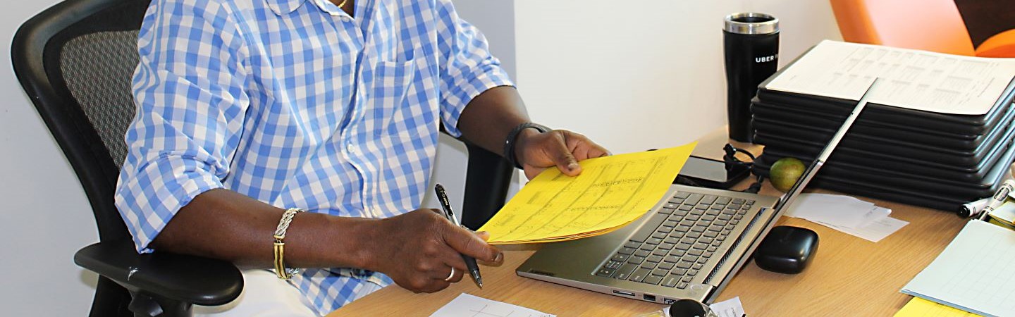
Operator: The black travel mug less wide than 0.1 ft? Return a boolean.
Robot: False
